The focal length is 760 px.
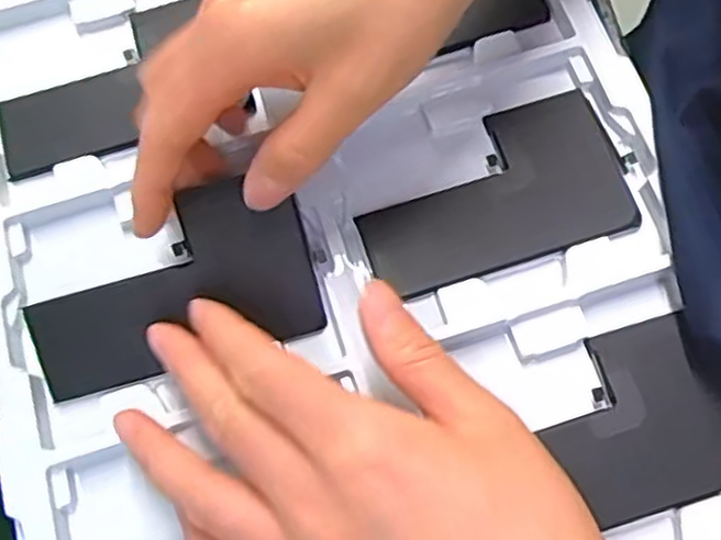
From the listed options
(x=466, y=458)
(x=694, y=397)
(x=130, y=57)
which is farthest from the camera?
(x=130, y=57)

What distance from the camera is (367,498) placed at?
0.683 ft

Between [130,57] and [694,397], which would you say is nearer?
[694,397]

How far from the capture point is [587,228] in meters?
0.299

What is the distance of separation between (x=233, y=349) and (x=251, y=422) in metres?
0.025

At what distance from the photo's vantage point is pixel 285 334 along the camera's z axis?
29.3 cm

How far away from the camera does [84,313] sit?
286 mm

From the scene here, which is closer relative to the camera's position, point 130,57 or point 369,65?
point 369,65

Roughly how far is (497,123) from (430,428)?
151 mm

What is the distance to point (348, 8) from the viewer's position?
23.0 cm

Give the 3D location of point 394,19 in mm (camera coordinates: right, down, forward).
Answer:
(10, -78, 236)

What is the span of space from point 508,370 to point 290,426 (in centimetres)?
9.9

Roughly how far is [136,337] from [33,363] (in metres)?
0.041

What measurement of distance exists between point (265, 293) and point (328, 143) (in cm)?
7.2

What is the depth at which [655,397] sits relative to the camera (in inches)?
10.85

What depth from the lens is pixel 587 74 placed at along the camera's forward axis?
0.321m

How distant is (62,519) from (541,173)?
223 millimetres

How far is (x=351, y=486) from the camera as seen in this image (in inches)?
8.27

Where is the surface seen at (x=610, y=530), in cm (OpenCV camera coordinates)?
(8.7, 9.1, 26.6)

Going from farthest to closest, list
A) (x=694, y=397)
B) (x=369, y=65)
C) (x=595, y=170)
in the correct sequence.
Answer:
(x=595, y=170) → (x=694, y=397) → (x=369, y=65)

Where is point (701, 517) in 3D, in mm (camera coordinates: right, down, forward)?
(118, 86, 264)

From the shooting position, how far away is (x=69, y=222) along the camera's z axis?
315 mm

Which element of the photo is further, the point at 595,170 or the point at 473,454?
the point at 595,170
